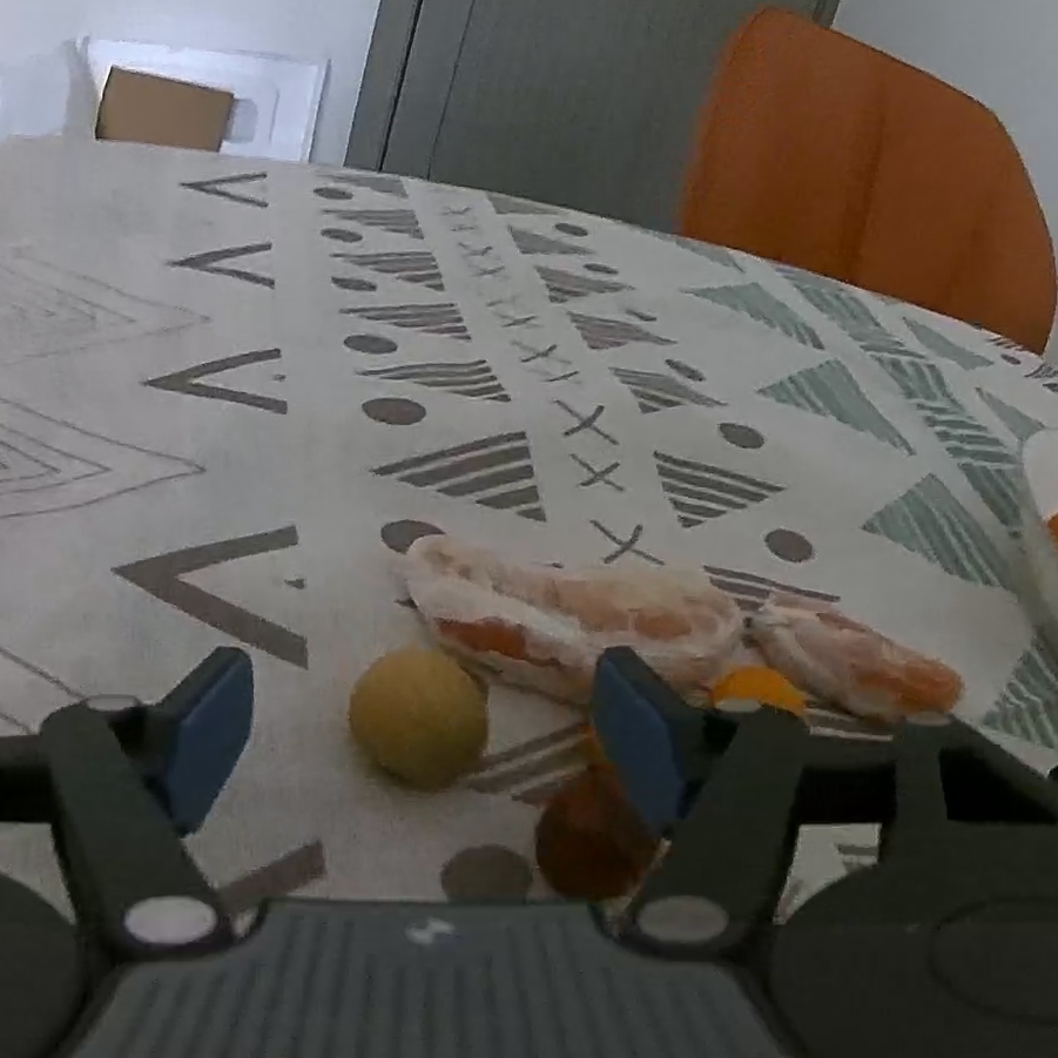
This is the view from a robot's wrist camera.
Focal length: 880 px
> Looking at a see-through print of this image from the printed side, is the yellow-green fruit located at column 417, row 718 to the left or right of the dark red fruit located at column 588, row 829?
1: left
2: right
1: left
> To move the view from the yellow-green fruit located at column 417, row 718 over to the dark red fruit located at column 588, row 829, should the camera pan right or left?
1: right
2: left
1: right
